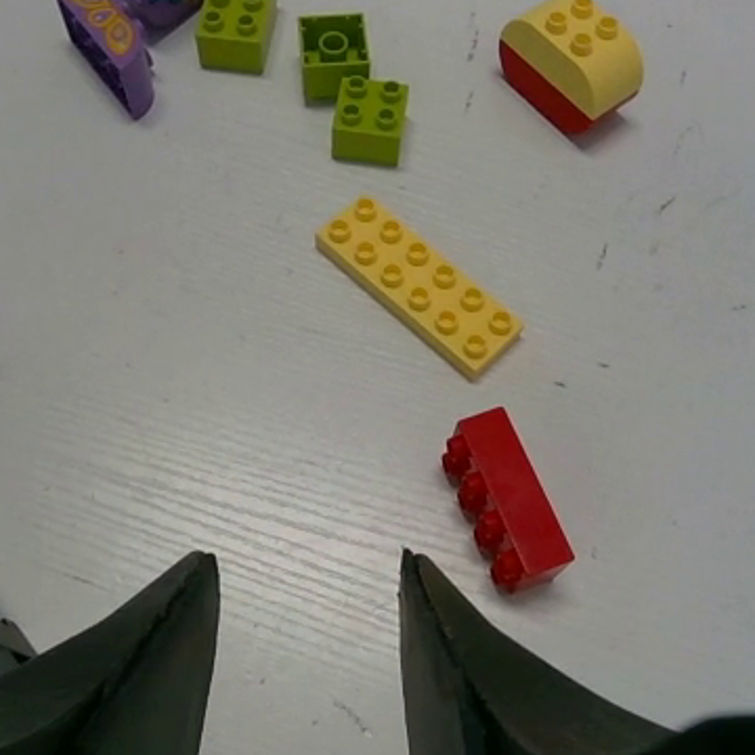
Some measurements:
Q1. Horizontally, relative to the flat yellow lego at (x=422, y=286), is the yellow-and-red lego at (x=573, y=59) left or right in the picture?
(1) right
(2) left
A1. (1)

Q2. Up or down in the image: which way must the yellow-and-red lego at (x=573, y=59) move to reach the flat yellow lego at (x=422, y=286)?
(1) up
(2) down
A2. (2)

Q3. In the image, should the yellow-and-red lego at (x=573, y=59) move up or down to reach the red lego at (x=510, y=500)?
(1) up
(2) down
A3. (2)

